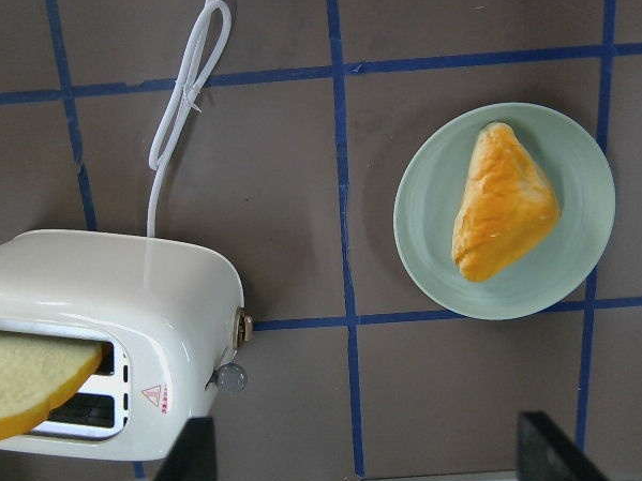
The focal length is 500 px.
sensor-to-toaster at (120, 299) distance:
349 millimeters
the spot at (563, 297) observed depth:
467 millimeters
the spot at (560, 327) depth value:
497 millimeters
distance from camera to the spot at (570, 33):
429 millimeters
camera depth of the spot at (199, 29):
431 millimeters
